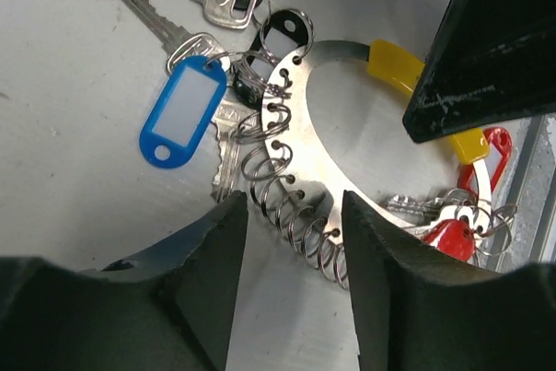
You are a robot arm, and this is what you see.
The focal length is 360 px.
If the items were listed from top to bottom as they appear in the image, would the blue tag near x=185, y=108 come after the red-tagged key near x=451, y=237? Answer: No.
Which sideways error, right or left from the camera's view, does the gripper have when the red-tagged key near x=451, y=237 is the reference? Answer: Left.
Does nudging the blue tag near x=185, y=108 on its right side, as the camera sees it, move it farther or closer, relative to the red-tagged key near x=451, y=237? Answer: Farther.
If the gripper slid straight sideways into the blue tag near x=185, y=108, which side of the blue tag near x=185, y=108, as the camera sees it, would take the hit, left or right? Answer: Right.
